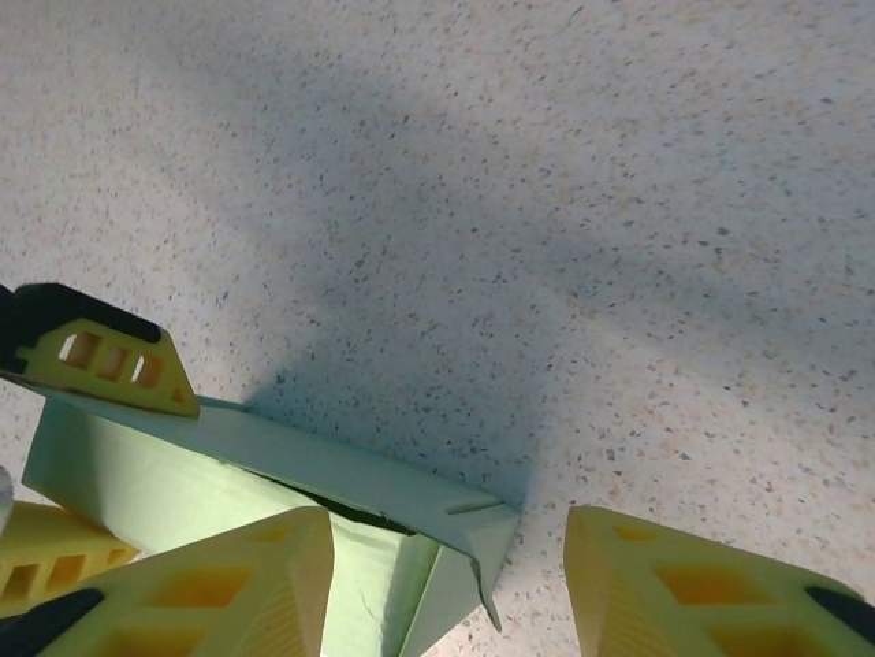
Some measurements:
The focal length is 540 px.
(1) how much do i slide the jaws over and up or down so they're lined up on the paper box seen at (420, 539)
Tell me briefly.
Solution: 0.6 cm left and 3.3 cm down, roughly.
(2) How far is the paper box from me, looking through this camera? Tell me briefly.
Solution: I'd estimate 13.4 cm.
